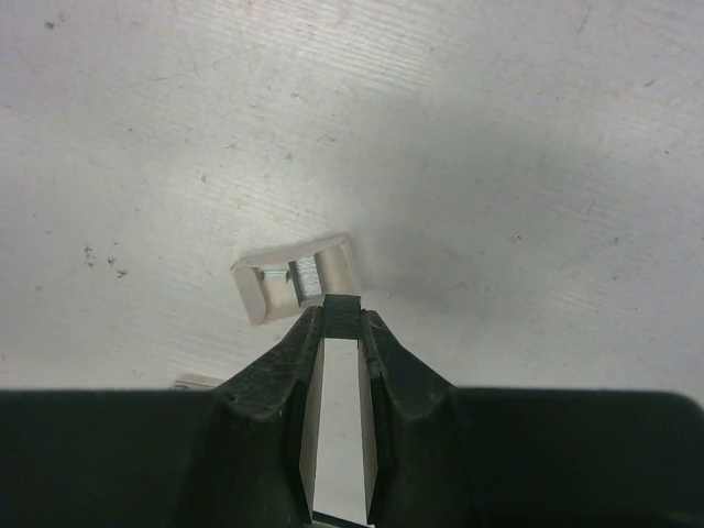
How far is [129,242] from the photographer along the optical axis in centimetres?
20.4

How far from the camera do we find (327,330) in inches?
5.80

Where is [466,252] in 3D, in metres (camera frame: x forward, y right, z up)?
(0.195, 0.053, 0.005)

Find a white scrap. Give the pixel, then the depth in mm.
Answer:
(296, 277), 204 mm

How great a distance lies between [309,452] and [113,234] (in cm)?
16.3

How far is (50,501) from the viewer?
28mm

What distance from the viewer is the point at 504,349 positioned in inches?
8.30

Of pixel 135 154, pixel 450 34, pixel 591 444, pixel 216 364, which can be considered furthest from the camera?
pixel 216 364

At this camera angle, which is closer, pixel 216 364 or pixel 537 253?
pixel 537 253

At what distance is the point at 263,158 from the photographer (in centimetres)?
18.6

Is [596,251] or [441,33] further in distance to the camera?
[596,251]

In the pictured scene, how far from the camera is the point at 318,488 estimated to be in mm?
250

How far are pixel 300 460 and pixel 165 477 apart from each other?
43 mm

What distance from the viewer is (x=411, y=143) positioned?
0.180 meters

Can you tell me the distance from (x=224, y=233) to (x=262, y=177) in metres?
0.032

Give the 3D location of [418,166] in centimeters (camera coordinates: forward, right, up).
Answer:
(18.3, 2.9, 4.1)

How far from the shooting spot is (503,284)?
19.9cm

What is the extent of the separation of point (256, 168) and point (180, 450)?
6.64 inches
